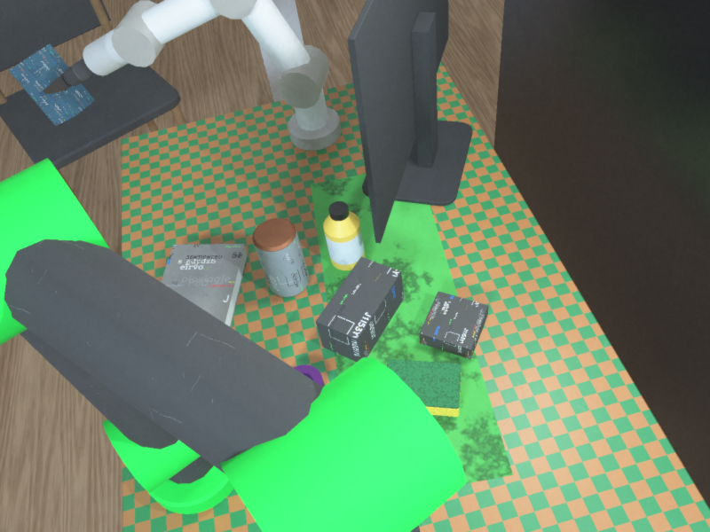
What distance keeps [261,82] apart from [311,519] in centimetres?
247.4

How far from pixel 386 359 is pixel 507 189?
0.393 meters

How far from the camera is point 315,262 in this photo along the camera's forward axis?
41.17 inches

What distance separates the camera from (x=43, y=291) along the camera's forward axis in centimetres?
41.0

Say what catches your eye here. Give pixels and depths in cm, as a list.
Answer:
- bottle [343, 236]: 96.4 cm
- sponge [431, 383]: 85.0 cm
- box [360, 309]: 88.9 cm

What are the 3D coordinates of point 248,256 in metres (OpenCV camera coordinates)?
(-0.182, -0.016, 1.072)

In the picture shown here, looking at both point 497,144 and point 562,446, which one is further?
point 497,144

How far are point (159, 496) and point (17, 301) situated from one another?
0.458m

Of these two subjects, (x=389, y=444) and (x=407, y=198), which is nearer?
(x=389, y=444)

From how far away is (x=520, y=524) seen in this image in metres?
0.754

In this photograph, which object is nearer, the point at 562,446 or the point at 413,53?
the point at 562,446

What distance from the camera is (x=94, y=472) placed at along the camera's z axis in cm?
161.2

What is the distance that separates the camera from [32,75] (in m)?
1.243

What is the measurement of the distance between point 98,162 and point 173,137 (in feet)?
4.120

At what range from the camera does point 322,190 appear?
45.34 inches

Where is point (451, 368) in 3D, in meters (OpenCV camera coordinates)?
(0.131, 0.140, 0.860)

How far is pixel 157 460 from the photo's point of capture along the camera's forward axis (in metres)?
0.707

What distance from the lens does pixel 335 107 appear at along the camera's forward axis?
1.300m
